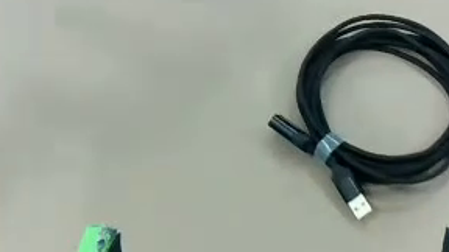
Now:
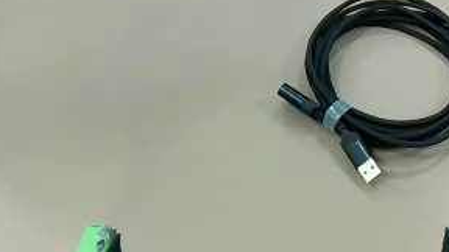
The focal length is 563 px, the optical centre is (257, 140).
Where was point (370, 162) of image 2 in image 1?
[361, 198]
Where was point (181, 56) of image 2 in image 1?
[170, 80]
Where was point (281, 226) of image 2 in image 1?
out of view
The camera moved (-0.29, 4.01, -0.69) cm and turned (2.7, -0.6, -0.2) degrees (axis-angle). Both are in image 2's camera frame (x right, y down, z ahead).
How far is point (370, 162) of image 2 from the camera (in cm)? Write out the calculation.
Match in image 1: (361, 198)
Lens distortion: small
Corrected for the turn = (361, 198) rotated by (-2.7, 0.6, 0.2) degrees = (368, 225)
Disparity in y = 225 − 162 = 63 px
Pixels from centre = 225 − 140 = 85 px
Depth = (focal length × move down − pixels from centre × move ahead) / disparity = (563 × 4.01 − 85 × (-0.69)) / 63 = (2257.63 − (-58.65)) / 63 = 2316.28 / 63 = 36.8 cm
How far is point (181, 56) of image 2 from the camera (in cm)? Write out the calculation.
Match in image 1: (170, 80)
Lens distortion: small
Corrected for the turn = (170, 80) rotated by (-2.7, 0.6, 0.2) degrees = (177, 106)
Disparity in y = 106 − 56 = 50 px
Pixels from centre = 106 − 140 = -34 px
Depth = (focal length × move down − pixels from centre × move ahead) / disparity = (563 × 4.01 − (-34) × (-0.69)) / 50 = (2257.63 − 23.46) / 50 = 2234.17 / 50 = 44.7 cm
